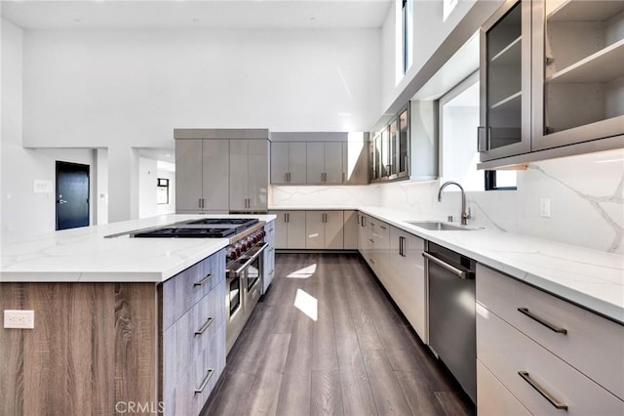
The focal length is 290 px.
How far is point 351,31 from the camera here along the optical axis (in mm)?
5891

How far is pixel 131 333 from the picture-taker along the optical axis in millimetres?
1009

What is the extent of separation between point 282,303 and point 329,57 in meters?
5.03

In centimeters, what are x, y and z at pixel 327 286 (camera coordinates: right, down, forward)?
(19, 96, 360)

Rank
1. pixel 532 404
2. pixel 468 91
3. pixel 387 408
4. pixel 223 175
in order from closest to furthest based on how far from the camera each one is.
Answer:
1. pixel 532 404
2. pixel 387 408
3. pixel 468 91
4. pixel 223 175

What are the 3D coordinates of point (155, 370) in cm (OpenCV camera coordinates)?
(-54, 56, 101)

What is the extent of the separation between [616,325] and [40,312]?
1707 millimetres

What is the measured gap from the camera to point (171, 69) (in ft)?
19.9

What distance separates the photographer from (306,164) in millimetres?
5766

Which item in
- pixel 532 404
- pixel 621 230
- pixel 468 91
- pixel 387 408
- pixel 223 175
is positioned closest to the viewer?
pixel 532 404

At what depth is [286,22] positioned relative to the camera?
5.70 metres

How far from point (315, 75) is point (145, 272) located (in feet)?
19.1

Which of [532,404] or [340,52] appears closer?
[532,404]

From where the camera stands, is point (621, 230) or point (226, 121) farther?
point (226, 121)

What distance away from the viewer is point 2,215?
18.9ft

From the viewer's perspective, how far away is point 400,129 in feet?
11.9

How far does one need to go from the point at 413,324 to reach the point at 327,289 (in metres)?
1.37

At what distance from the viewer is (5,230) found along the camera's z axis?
5.79 metres

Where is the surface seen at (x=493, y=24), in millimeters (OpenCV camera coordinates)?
(1054, -1060, 1701)

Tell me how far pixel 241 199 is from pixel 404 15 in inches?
158

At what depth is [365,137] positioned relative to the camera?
226 inches

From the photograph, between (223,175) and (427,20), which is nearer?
(427,20)

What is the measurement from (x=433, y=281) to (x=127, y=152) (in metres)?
6.42
